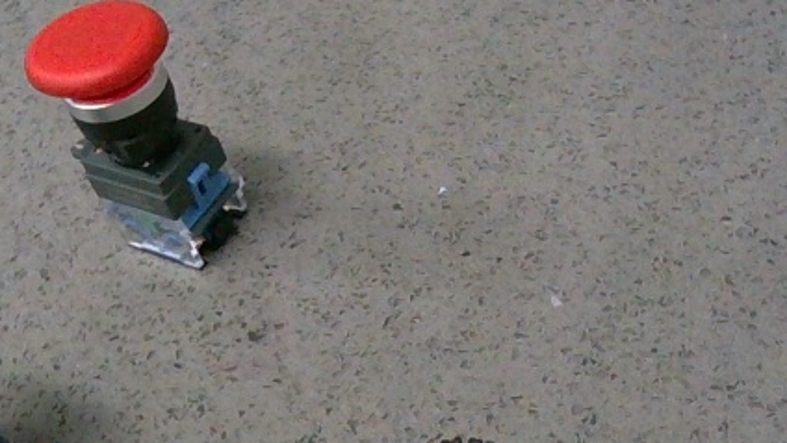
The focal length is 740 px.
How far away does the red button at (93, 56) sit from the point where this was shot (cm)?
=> I'd say 19.2 cm.
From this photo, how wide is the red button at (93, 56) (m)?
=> I'd put it at 0.036 m.
